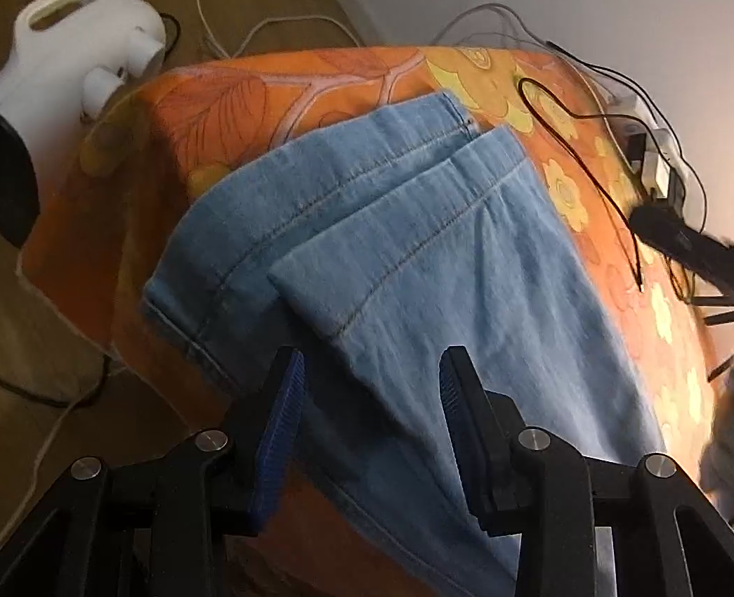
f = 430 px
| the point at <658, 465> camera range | 66 mm |
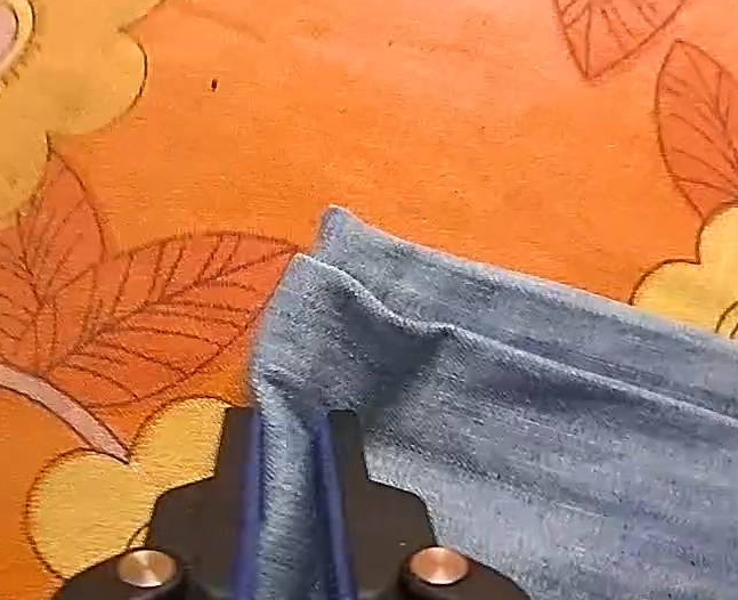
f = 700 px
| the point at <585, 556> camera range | 120 mm |
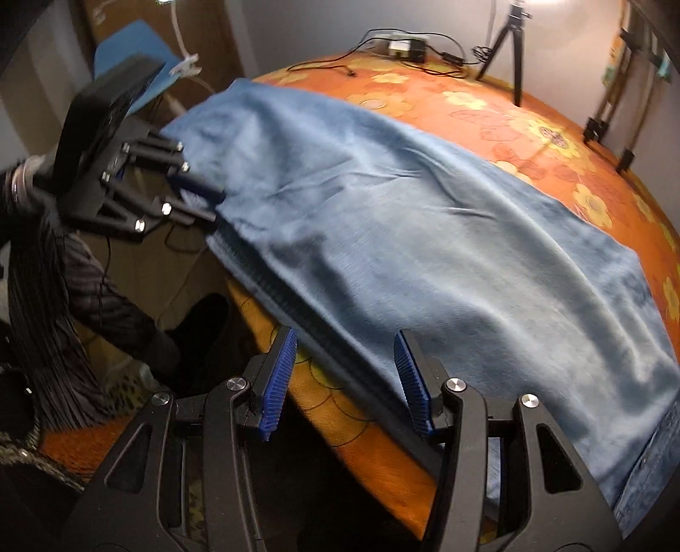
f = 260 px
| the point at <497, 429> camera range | 61 mm |
